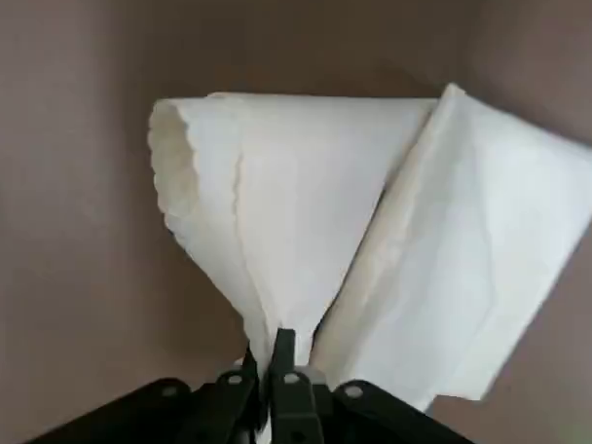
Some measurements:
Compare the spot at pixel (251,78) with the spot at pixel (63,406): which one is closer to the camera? the spot at pixel (251,78)
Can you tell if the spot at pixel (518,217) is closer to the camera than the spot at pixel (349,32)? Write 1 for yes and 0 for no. 0
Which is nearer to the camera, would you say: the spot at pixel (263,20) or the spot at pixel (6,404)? the spot at pixel (263,20)
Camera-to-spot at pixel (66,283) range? about 25.8 centimeters
